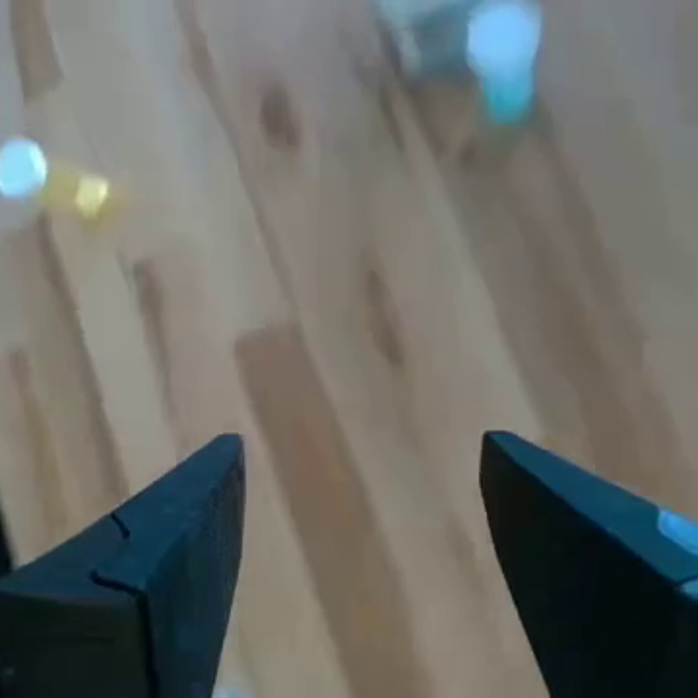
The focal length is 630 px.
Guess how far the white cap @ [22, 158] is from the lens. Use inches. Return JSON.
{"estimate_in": 12.3}

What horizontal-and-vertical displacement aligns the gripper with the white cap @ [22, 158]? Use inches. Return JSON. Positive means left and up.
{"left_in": 6.1, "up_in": 1.4}

